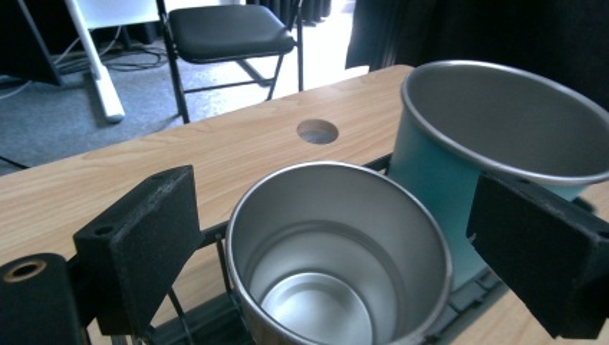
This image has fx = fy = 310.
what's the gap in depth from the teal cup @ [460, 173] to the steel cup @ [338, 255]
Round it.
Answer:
4 centimeters
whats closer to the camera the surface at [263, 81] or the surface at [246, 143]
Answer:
The surface at [246, 143]
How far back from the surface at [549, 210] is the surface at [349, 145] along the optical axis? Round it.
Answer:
29 centimeters
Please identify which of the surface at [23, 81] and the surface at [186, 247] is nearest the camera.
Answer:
The surface at [186, 247]
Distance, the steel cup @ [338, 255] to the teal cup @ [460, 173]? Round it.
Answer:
7 centimeters
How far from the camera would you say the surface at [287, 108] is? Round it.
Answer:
40 centimeters
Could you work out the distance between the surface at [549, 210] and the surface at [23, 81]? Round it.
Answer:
202 centimeters
